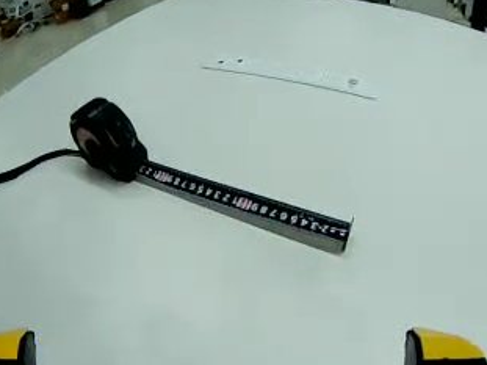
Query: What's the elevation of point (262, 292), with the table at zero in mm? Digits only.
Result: 0
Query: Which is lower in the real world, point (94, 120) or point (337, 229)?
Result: point (337, 229)
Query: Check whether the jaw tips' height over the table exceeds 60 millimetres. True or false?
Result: true
